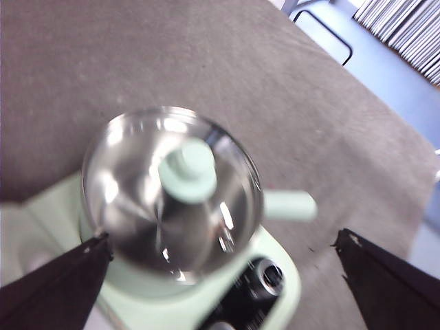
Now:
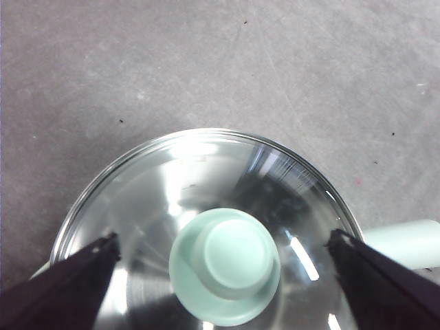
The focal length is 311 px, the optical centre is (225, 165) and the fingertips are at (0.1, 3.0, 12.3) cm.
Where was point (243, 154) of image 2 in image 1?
[203, 133]
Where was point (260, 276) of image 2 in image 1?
[207, 169]
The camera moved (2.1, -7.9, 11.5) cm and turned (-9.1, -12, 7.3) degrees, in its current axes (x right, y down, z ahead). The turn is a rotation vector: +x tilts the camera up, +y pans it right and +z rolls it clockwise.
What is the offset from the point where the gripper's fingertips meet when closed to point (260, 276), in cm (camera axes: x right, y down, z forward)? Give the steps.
In image 1: (207, 169)
Lens distortion: small
Corrected for the turn = (207, 169) rotated by (9.1, 12, -7.3) degrees = (270, 117)
Disparity in y = 117 - 276 = -159 px
Pixels from centre = 117 - 165 = -48 px
Depth = (focal length * move down - pixels from centre * move ahead) / disparity = (311 * (-7.9) - (-48) * 11.5) / (-159) = (-2456.9 - (-552)) / (-159) = -1904.9 / (-159) = 12.0 cm
Right of the camera = (x - centre x) * depth / focal length = (260 - 225) * 12.0 / 311 = 1.4 cm
Down from the camera = (y - centre y) * depth / focal length = (276 - 165) * 12.0 / 311 = 4.3 cm
From the fingertips = (right, down, depth) - fingertips = (1.4, 4.3, 12.0) - (0.1, 3.0, 12.3) = (1.3, 1.3, -0.3) cm
Would closing now pinch that exact spot? maybe
